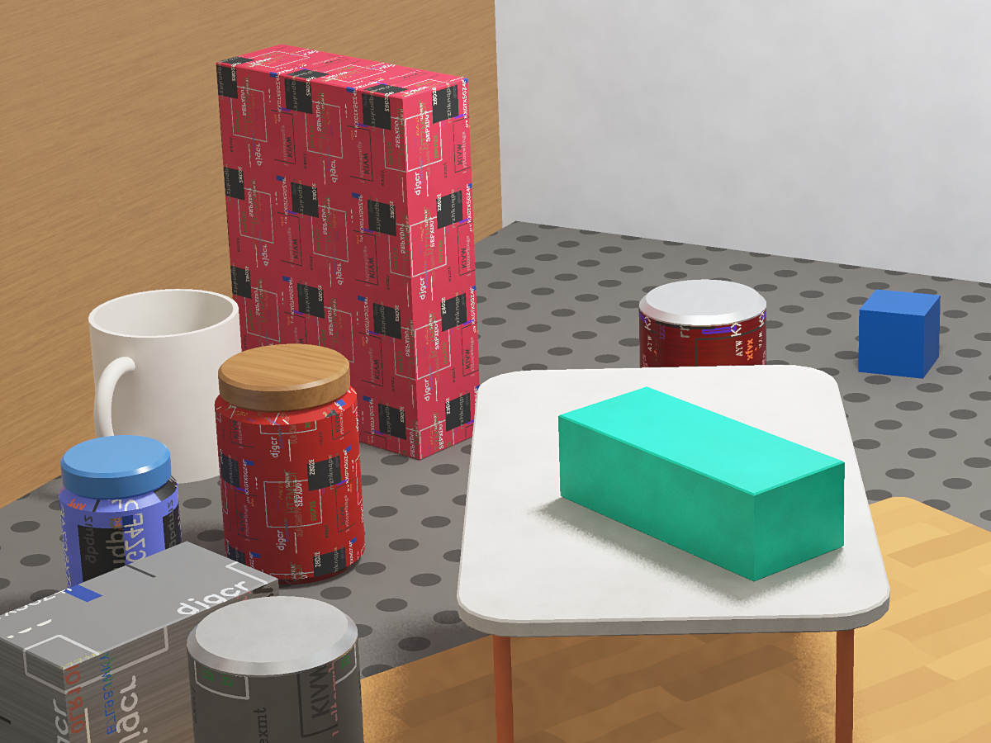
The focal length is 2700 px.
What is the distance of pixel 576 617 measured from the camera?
1110 mm

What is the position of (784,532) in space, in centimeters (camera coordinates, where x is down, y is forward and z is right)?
(6.8, 114.1, 12.2)

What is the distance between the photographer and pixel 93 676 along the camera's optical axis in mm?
1247

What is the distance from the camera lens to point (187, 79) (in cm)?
552.1

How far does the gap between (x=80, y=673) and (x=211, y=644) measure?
0.363 feet

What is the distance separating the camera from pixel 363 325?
164.0 centimetres

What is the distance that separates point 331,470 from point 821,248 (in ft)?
2.07

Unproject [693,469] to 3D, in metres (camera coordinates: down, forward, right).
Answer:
(0.042, 1.151, 0.084)

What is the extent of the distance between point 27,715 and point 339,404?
27.4 cm

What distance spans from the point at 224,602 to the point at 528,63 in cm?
84.4

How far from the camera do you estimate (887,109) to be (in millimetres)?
1917

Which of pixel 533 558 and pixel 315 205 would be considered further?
pixel 315 205

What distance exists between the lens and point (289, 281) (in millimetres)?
1674

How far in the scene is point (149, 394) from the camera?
1.60 meters

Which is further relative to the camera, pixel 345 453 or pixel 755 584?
pixel 345 453

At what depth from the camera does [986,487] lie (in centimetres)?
157.2

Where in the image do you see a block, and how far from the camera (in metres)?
(703,482), 1.147 metres

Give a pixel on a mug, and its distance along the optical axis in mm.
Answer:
(164,371), 1595 mm
